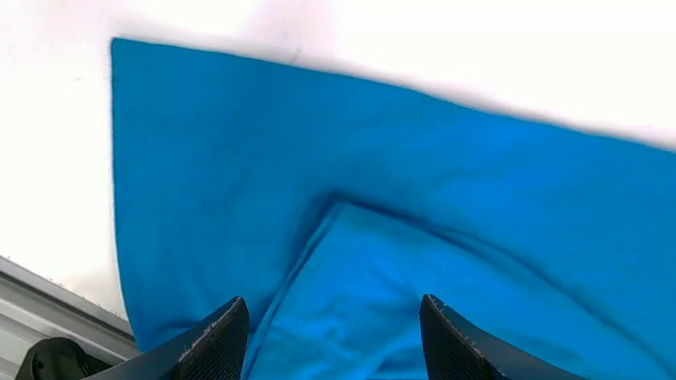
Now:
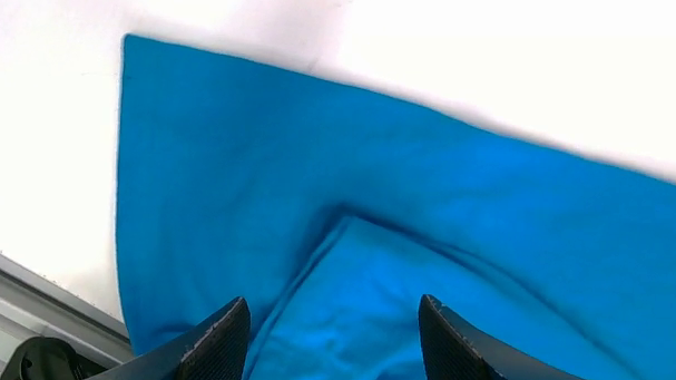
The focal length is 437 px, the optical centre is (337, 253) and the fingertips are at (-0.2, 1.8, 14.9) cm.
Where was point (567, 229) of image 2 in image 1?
[567, 204]
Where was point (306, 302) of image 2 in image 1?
[305, 292]
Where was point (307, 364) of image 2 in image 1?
[309, 354]
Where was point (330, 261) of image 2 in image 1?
[325, 249]
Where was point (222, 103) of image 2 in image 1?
[211, 99]
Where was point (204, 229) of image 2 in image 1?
[200, 224]
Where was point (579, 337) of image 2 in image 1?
[586, 313]
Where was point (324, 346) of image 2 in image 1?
[325, 334]
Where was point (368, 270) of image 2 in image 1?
[364, 257]
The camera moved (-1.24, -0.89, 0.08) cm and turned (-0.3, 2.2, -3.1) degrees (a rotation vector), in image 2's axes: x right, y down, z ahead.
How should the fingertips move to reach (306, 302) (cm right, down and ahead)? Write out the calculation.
In image 1: (305, 292)
Lens distortion: small
With the camera's turn undone = (305, 292) rotated by (0.3, -2.2, 3.1) degrees = (286, 288)
Disparity in x = 286 - 306 = -20 px
Pixels from centre = 286 - 337 = -51 px
Depth = (focal length × move right - pixels from centre × move ahead) / disparity = (437 × (-1.24) - (-51) × 0.08) / (-20) = (-541.88 - (-4.08)) / (-20) = -537.8 / (-20) = 26.9 cm
Right of the camera = (x - centre x) × depth / focal length = (306 - 337) × 26.9 / 437 = -1.9 cm
Down from the camera = (y - centre y) × depth / focal length = (302 - 253) × 26.9 / 437 = 3.0 cm
Offset = (right, down, depth) - fingertips = (-1.9, 3.0, 26.9) - (-0.2, 1.8, 14.9) = (-1.7, 1.2, 12.0) cm
Between the fingers? no
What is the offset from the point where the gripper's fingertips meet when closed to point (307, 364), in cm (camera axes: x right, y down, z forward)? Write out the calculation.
In image 1: (309, 354)
Lens distortion: small
With the camera's turn undone = (309, 354) rotated by (0.3, -2.2, 3.1) degrees = (287, 350)
Disparity in x = 287 - 307 = -20 px
Pixels from centre = 287 - 337 = -50 px
Depth = (focal length × move right - pixels from centre × move ahead) / disparity = (437 × (-1.24) - (-50) × 0.08) / (-20) = (-541.88 - (-4)) / (-20) = -537.88 / (-20) = 26.9 cm
Right of the camera = (x - centre x) × depth / focal length = (307 - 337) × 26.9 / 437 = -1.8 cm
Down from the camera = (y - centre y) × depth / focal length = (364 - 253) × 26.9 / 437 = 6.8 cm
Offset = (right, down, depth) - fingertips = (-1.8, 6.8, 26.9) - (-0.2, 1.8, 14.9) = (-1.6, 5.0, 12.0) cm
Between the fingers? no
